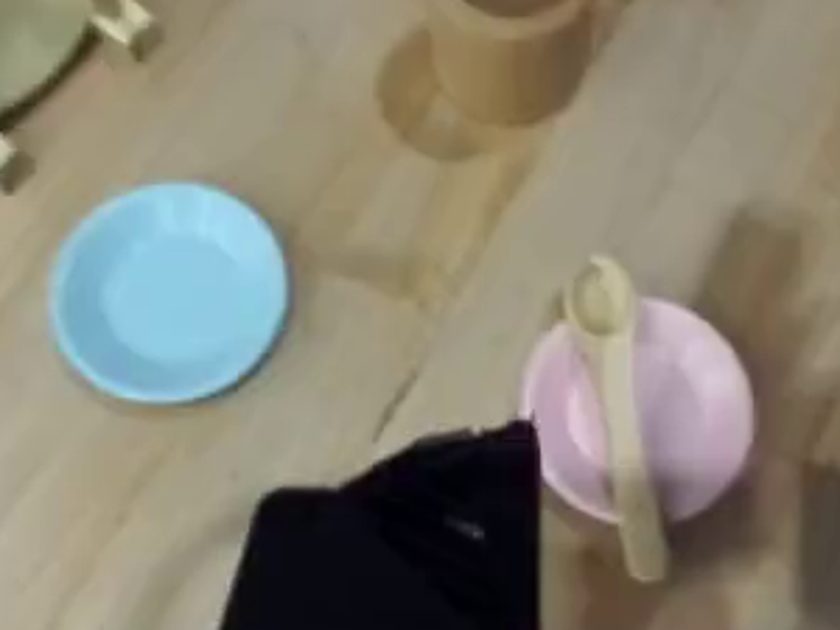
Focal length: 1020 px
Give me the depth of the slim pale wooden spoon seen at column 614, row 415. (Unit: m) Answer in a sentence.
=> Relative to the camera, the slim pale wooden spoon seen at column 614, row 415 sits at a depth of 0.343 meters.
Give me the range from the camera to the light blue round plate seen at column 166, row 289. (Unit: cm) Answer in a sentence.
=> From the lens, the light blue round plate seen at column 166, row 289 is about 35.4 centimeters away.
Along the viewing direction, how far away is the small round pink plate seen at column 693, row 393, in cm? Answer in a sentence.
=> The camera is separated from the small round pink plate seen at column 693, row 393 by 35.2 centimeters.
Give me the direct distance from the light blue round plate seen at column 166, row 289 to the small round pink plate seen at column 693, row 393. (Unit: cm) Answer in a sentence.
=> The segment joining the light blue round plate seen at column 166, row 289 and the small round pink plate seen at column 693, row 393 has a length of 18.6 centimeters.
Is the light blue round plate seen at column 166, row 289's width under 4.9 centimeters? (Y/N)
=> N
